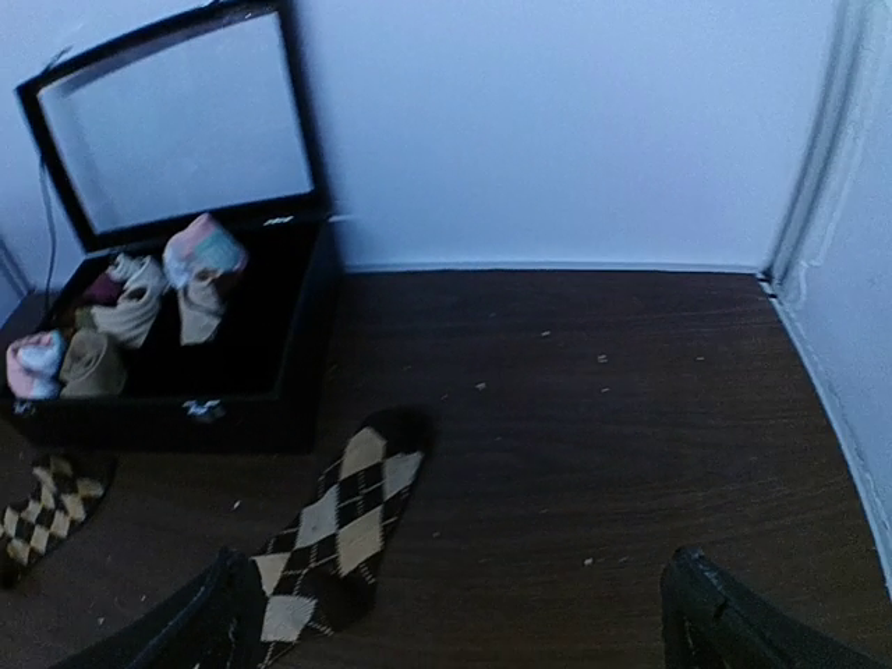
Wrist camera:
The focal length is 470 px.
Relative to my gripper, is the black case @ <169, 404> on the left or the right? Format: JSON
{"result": "left"}

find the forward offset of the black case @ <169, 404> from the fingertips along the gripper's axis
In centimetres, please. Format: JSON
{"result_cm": 19.8}

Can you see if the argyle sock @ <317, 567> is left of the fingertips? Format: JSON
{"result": true}

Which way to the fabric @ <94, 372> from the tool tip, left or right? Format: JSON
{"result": "left"}

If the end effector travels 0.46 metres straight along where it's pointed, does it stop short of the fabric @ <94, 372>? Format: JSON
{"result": false}

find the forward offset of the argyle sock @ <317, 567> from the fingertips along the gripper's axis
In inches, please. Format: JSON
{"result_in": 5.4}

